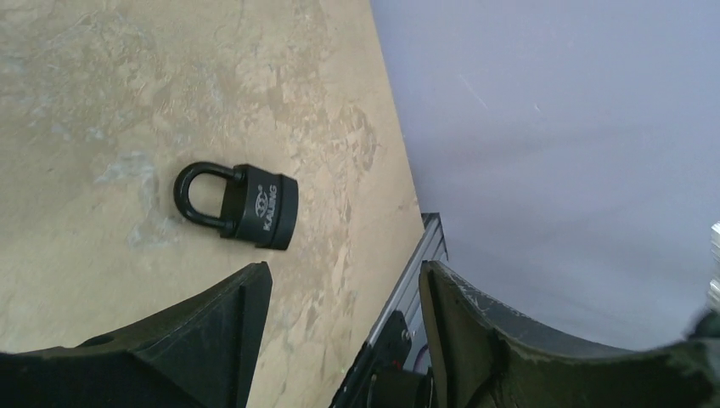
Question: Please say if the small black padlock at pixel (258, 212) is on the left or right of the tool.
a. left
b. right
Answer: a

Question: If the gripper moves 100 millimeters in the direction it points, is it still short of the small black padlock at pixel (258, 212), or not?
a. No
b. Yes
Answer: a

